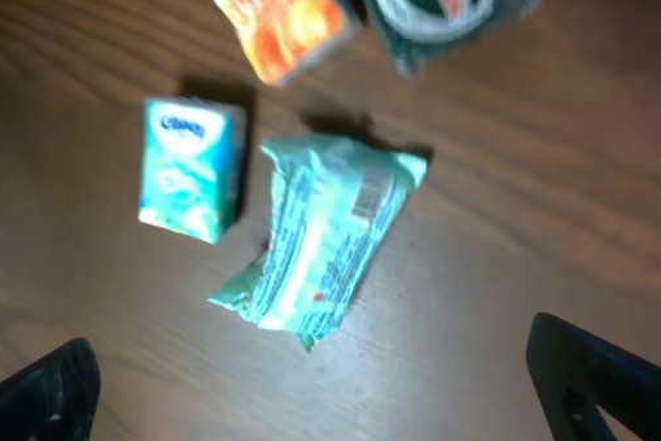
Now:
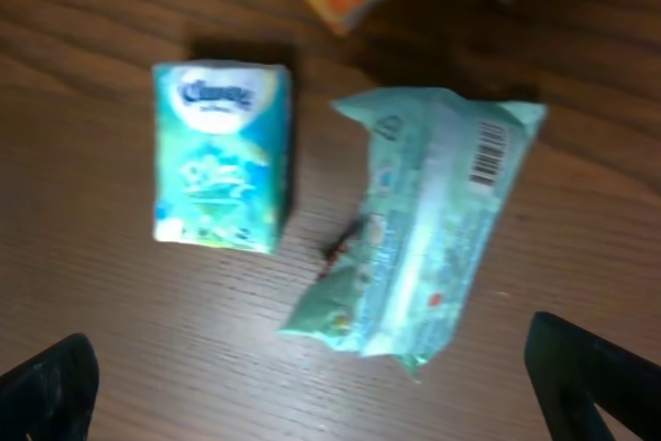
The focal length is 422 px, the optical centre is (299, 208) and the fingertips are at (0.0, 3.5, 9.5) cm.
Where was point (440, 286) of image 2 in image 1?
[322, 288]
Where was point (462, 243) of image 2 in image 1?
[342, 259]
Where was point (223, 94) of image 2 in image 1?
[187, 125]
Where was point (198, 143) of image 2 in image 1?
[169, 158]
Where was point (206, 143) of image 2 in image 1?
[174, 159]
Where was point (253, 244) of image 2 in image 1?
[203, 235]
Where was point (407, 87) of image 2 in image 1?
[319, 135]
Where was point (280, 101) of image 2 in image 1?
[228, 135]
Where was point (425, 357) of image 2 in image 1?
[319, 338]
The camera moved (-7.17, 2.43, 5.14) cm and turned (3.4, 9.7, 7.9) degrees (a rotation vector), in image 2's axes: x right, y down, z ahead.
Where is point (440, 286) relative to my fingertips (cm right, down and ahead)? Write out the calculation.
Same point in image 1: (322, 288)
Lens distortion: small
Corrected for the turn = (322, 288) rotated by (-3.4, -9.7, -7.9) degrees = (263, 315)
Shift in x = 263 - 440 = -177 px
Pixels from centre = 263 - 299 = -36 px
Depth = (focal length × move right - pixels from centre × move ahead) / shift = (422 × (-7.17) - (-36) × 5.14) / (-177) = (-3025.74 - (-185.04)) / (-177) = -2840.7 / (-177) = 16.0 cm
Right of the camera = (x - centre x) × depth / focal length = (440 - 299) × 16.0 / 422 = 5.3 cm
Down from the camera = (y - centre y) × depth / focal length = (286 - 208) × 16.0 / 422 = 3.0 cm
From the fingertips = (right, down, depth) - fingertips = (5.3, 3.0, 16.0) - (0.0, 3.5, 9.5) = (5.3, -0.5, 6.5) cm
Between the fingers? no
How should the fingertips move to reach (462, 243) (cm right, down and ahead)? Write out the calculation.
Same point in image 1: (342, 259)
Lens distortion: small
Corrected for the turn = (342, 259) rotated by (-3.4, -9.7, -7.9) degrees = (279, 283)
Shift in x = 279 - 462 = -183 px
Pixels from centre = 279 - 299 = -20 px
Depth = (focal length × move right - pixels from centre × move ahead) / shift = (422 × (-7.17) - (-20) × 5.14) / (-183) = (-3025.74 - (-102.8)) / (-183) = -2922.94 / (-183) = 16.0 cm
Right of the camera = (x - centre x) × depth / focal length = (462 - 299) × 16.0 / 422 = 6.2 cm
Down from the camera = (y - centre y) × depth / focal length = (243 - 208) × 16.0 / 422 = 1.3 cm
From the fingertips = (right, down, depth) - fingertips = (6.2, 1.3, 16.0) - (0.0, 3.5, 9.5) = (6.2, -2.2, 6.5) cm
Between the fingers? no
